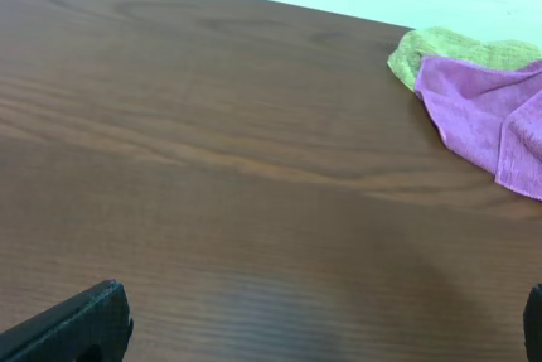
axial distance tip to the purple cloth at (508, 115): 305 mm
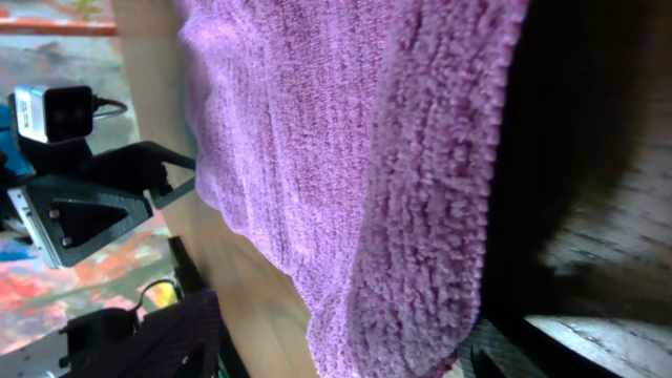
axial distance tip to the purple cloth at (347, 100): 44 mm
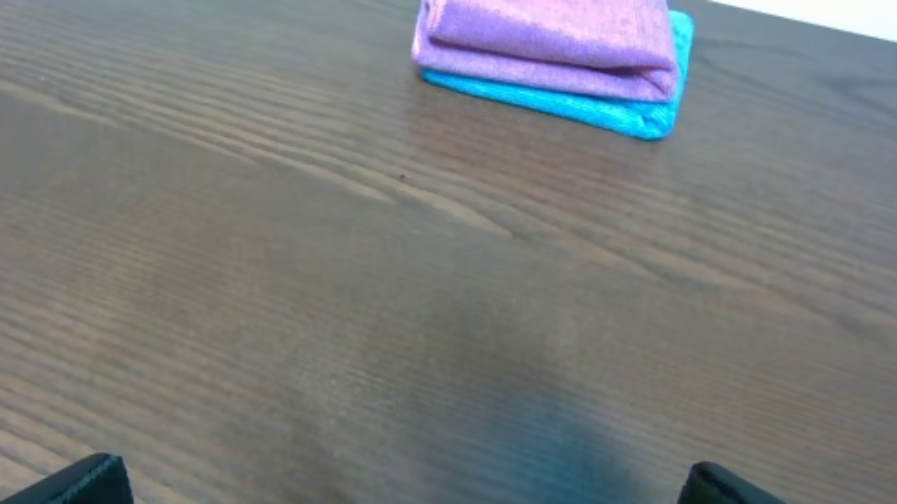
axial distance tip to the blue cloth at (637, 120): 288 mm
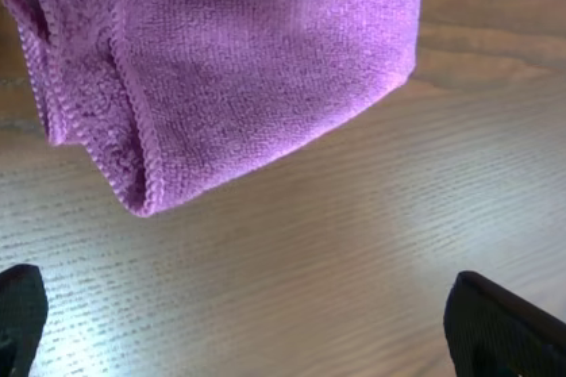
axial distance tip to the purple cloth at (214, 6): 68 mm
